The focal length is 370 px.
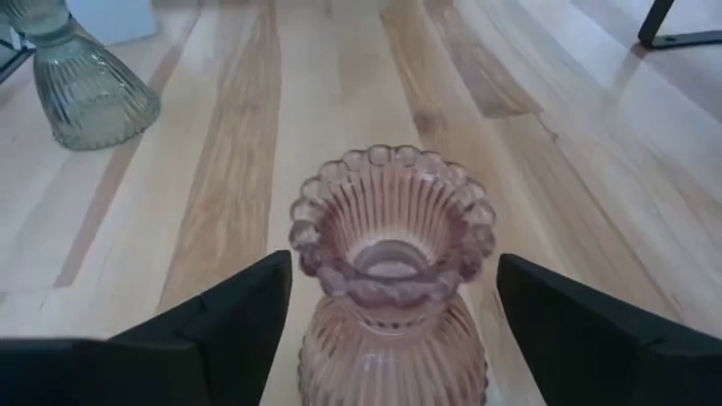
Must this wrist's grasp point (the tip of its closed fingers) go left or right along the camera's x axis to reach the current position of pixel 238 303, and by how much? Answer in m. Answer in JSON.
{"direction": "left", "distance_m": 0.035}

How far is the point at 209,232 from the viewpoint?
7.13 inches

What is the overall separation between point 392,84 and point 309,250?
0.22 metres

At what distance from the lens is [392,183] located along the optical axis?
79 mm

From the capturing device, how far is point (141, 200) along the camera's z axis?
199 millimetres

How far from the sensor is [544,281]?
0.08 metres

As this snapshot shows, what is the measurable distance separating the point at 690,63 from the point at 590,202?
0.543 ft

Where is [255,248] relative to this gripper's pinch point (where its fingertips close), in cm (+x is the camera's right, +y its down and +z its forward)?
(-6.1, 0.2, 6.4)

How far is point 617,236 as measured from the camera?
164 mm

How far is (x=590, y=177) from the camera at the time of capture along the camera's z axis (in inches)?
7.42

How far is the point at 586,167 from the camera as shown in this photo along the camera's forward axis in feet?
0.63

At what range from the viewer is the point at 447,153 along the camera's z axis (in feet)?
0.68

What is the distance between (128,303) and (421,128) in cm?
17.7

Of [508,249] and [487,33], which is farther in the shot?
[487,33]

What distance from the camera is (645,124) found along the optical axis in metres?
0.21

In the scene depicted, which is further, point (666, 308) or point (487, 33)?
point (487, 33)

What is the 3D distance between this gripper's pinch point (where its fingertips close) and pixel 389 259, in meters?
0.02

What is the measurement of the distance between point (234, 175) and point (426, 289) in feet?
0.56

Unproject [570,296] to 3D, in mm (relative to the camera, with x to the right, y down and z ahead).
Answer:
(42, 18, 74)

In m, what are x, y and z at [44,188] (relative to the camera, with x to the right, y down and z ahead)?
(-0.183, -0.009, 0.209)

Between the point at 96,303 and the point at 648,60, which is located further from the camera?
the point at 648,60

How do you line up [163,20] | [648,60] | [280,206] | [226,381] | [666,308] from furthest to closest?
[163,20], [648,60], [280,206], [666,308], [226,381]

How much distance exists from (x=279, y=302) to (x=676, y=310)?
5.93 inches

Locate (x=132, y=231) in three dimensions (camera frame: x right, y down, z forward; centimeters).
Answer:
(-11.6, 1.4, 18.4)

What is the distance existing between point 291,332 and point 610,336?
4.43 inches

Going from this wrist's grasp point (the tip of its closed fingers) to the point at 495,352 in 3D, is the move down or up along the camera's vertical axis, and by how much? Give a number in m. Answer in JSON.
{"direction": "down", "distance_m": 0.036}

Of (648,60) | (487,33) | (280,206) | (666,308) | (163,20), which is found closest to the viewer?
(666,308)
